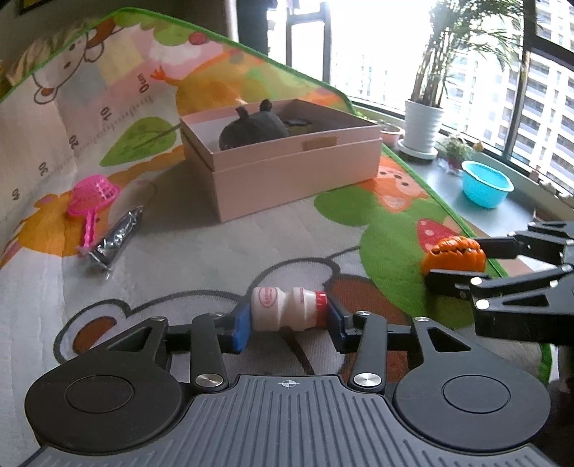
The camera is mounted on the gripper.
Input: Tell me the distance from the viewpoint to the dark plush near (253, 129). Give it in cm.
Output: 29.0 cm.
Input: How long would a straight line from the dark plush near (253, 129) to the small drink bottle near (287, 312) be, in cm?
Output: Around 23.0 cm, point to point.
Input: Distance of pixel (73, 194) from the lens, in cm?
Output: Close to 26.2 cm.
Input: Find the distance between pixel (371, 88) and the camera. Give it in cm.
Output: The camera is 228.9 cm from pixel (371, 88).
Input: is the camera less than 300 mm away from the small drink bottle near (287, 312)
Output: Yes
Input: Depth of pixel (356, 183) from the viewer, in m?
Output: About 0.303 m from the camera.
